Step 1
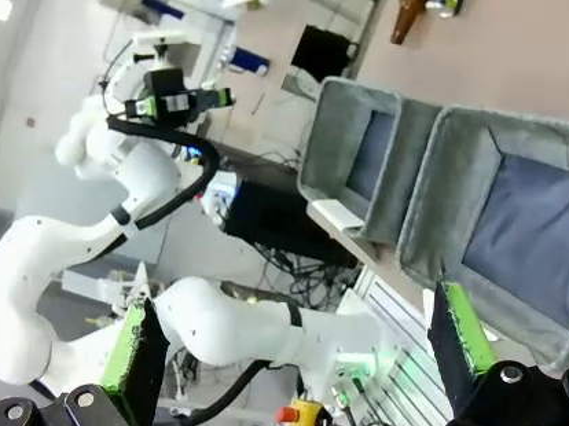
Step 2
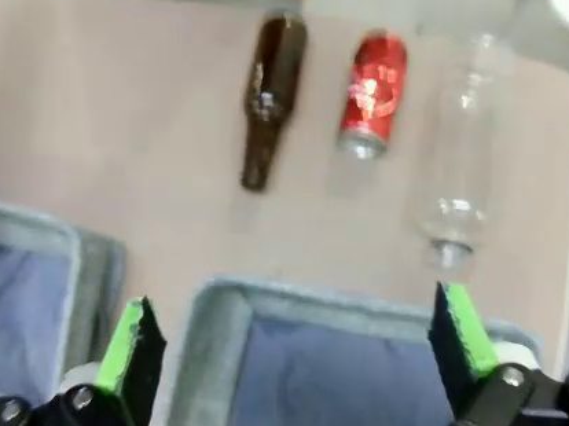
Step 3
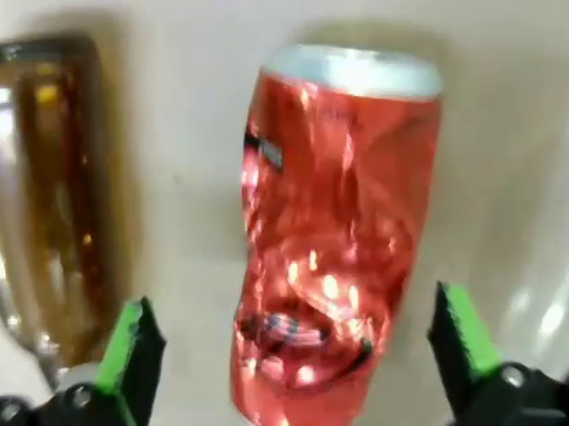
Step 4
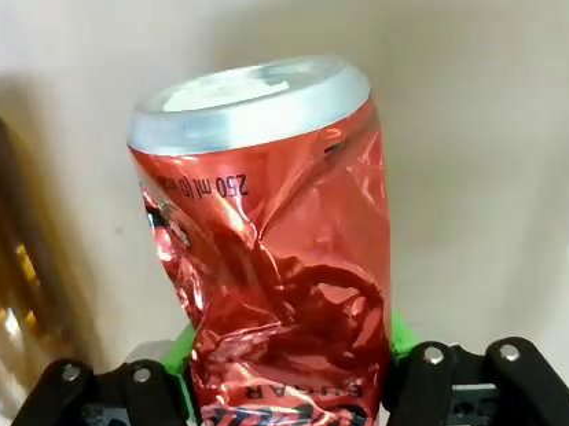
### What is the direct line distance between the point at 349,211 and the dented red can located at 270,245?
About 1.8 cm apart.

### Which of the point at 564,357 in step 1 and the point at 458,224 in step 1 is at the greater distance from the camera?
Looks like the point at 458,224 in step 1.

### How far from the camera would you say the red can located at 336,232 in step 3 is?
14.3 cm.

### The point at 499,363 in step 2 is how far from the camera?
That's 10.0 cm.

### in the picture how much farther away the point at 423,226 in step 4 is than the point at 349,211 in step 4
6.2 cm, approximately.

